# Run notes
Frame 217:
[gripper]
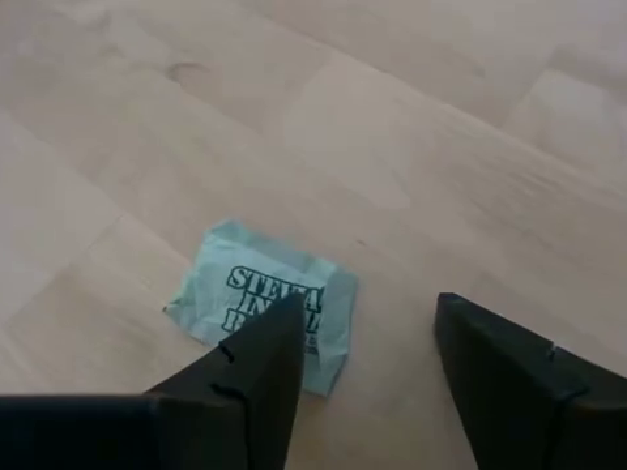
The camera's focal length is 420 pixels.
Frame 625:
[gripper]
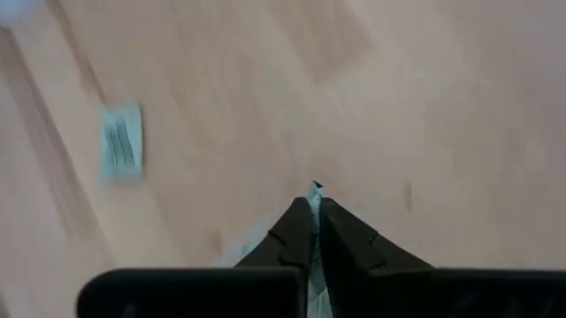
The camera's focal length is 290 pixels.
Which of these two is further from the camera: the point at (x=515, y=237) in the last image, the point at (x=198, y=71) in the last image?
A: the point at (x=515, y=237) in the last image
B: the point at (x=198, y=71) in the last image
B
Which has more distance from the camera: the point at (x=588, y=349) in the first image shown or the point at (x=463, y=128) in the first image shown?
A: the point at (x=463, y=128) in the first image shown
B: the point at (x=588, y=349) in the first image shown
A
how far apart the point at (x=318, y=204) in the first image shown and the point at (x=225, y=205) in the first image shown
2.9 centimetres
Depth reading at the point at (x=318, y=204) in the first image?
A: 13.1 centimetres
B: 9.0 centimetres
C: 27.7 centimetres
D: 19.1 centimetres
A
